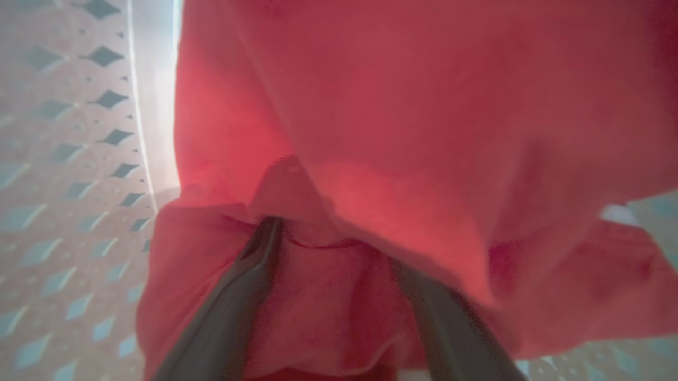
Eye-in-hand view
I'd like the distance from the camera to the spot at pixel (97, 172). 7.2 cm
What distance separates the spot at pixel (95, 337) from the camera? 8.2 cm
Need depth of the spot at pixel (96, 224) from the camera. 7.6 cm
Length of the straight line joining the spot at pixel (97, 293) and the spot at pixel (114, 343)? 2.3 cm
